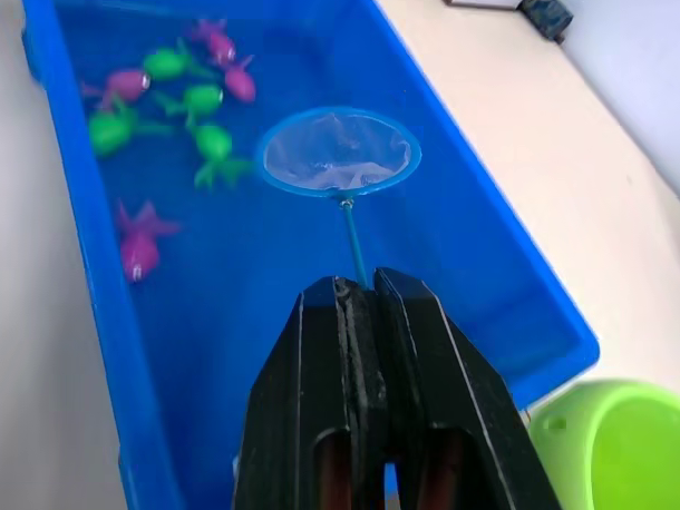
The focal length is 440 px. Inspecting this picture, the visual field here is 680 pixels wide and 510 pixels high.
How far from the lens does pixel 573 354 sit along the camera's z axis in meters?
0.195

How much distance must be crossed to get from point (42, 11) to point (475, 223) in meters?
0.215

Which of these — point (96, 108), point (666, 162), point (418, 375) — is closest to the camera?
point (418, 375)

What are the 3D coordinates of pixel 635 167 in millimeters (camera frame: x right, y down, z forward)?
(347, -103, 508)

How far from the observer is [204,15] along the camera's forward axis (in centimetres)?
27.0

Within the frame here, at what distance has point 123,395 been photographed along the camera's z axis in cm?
11.2

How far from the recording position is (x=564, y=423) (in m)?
0.178

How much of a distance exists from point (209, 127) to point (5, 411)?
0.510 feet

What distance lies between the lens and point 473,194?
0.230 m

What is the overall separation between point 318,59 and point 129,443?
27.4cm

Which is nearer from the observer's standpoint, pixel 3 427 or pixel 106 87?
pixel 3 427

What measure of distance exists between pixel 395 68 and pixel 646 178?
40.7 centimetres

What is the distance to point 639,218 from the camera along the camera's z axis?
0.446 m

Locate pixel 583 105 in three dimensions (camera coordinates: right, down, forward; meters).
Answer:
(0.303, -0.187, 0.538)

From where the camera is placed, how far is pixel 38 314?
0.582 ft

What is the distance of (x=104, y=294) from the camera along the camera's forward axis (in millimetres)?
124

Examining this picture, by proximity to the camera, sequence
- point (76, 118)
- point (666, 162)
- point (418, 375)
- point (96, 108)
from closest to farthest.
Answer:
point (418, 375) → point (76, 118) → point (96, 108) → point (666, 162)

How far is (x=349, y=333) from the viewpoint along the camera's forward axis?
69 mm

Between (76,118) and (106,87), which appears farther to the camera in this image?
(106,87)

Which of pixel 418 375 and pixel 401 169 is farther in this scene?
pixel 401 169

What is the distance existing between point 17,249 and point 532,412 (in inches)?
9.27

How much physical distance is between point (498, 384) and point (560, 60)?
2.117 ft

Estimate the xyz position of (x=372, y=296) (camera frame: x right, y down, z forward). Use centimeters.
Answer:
(0.6, 0.8, 8.1)
